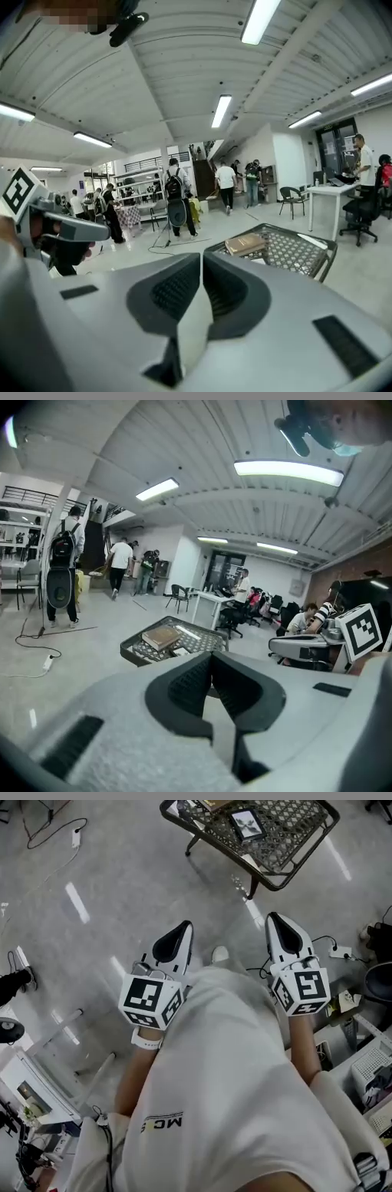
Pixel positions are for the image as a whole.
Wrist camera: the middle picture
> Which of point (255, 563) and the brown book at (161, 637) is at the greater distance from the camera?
point (255, 563)
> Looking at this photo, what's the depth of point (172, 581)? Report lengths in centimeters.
424.6 centimeters
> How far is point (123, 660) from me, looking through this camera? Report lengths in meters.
1.142 meters
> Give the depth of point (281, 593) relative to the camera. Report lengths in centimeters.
398.2 centimeters
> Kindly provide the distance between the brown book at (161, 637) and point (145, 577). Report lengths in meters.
3.288 meters
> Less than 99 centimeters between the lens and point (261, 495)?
no
